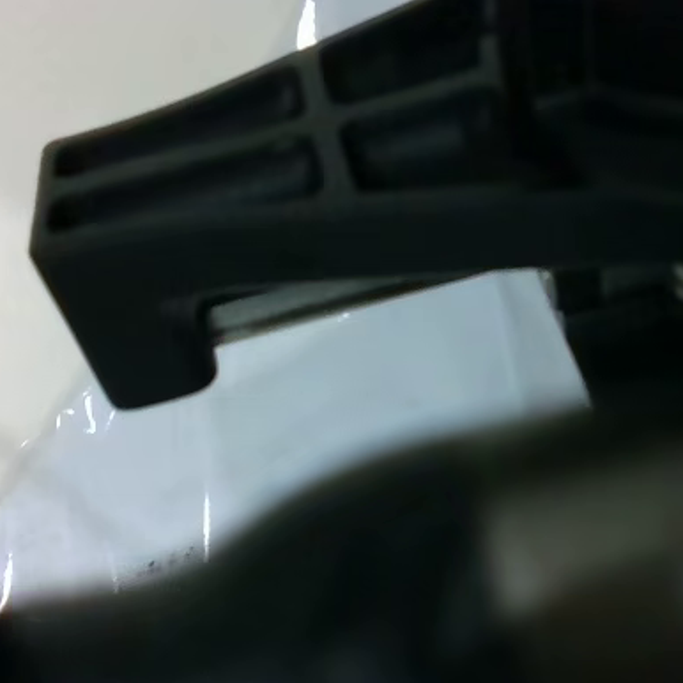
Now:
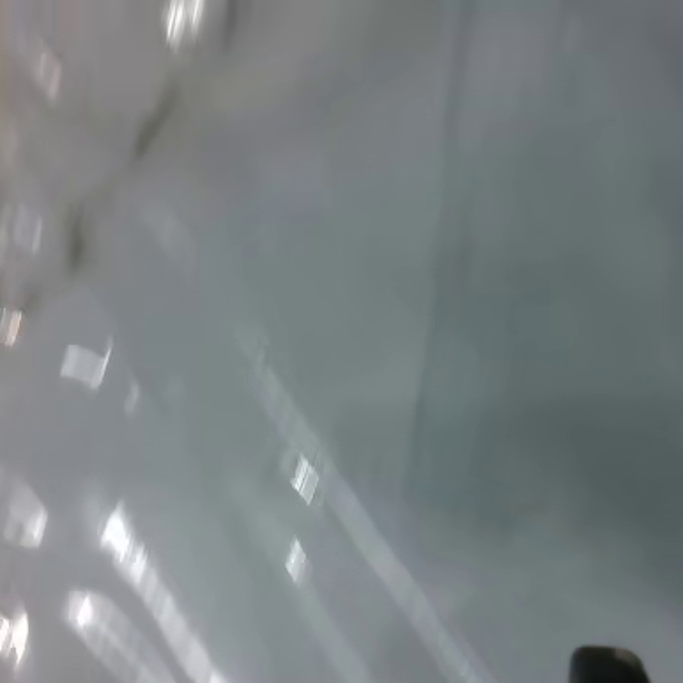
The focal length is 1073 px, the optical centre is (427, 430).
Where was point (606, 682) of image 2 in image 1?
on the gripper
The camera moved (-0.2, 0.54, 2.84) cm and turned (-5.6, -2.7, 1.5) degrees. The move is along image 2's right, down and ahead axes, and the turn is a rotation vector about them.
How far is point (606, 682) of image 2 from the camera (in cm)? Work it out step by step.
Same point in image 1: it moves with the camera, so can't triangulate
Depth ≈ 11.4 cm
